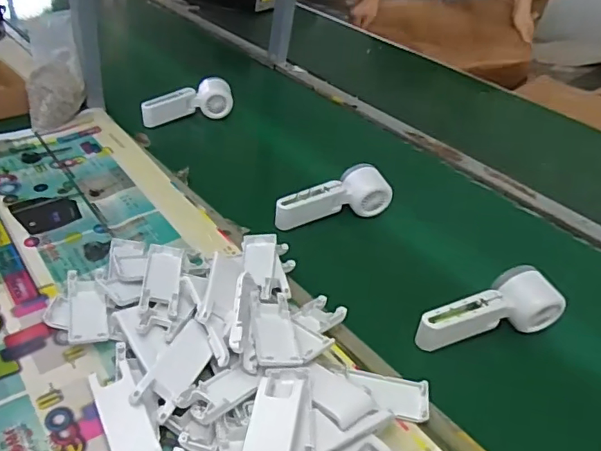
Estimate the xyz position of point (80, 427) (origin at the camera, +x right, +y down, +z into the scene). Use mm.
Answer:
(-189, 174, 424)

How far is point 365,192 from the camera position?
73.3 cm

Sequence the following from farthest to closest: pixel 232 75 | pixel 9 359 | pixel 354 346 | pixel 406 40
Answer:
1. pixel 406 40
2. pixel 232 75
3. pixel 354 346
4. pixel 9 359

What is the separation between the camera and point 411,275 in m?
0.731

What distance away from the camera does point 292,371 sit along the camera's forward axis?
18.19 inches

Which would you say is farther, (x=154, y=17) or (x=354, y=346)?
(x=154, y=17)

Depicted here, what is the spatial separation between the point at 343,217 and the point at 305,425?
36.8 cm

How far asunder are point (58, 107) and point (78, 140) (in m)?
0.065

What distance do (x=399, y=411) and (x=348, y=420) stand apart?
0.233ft

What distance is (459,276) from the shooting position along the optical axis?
28.36 inches

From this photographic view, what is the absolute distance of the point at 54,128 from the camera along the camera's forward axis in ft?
2.659

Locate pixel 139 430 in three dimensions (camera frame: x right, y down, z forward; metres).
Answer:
(-0.136, 0.173, 0.423)

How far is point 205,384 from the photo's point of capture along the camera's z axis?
461 mm

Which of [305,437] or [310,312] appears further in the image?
[310,312]

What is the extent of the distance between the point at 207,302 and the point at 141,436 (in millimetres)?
135

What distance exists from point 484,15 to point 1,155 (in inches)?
67.71

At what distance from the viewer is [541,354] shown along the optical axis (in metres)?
0.666

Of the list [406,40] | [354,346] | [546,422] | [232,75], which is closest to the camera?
[354,346]

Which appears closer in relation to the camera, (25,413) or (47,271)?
(25,413)

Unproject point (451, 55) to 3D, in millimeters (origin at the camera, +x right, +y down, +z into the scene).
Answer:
(492, -569, 1843)

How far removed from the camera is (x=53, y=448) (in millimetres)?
403

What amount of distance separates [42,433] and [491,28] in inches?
75.30

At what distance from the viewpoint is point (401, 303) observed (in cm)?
72.4
